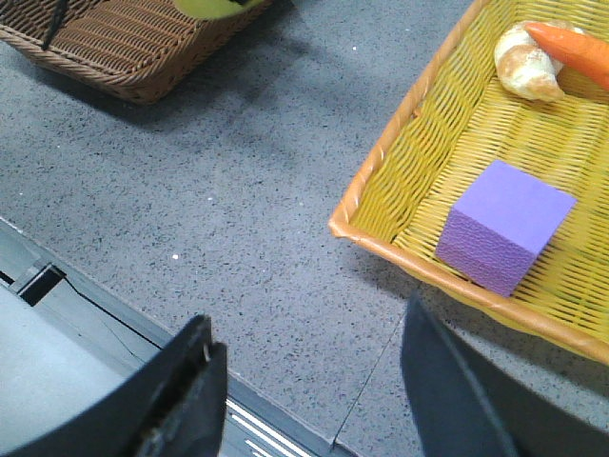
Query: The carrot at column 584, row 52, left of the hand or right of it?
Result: Right
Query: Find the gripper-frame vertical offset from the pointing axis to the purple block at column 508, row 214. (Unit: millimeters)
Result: 35 mm down
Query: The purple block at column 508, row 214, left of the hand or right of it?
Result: Right
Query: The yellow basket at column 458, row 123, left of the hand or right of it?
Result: Right
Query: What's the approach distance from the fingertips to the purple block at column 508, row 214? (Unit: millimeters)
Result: Approximately 190 mm
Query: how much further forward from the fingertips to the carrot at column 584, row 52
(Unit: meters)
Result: Approximately 0.339 m
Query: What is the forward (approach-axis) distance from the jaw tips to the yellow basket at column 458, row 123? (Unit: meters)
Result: Approximately 0.339 m
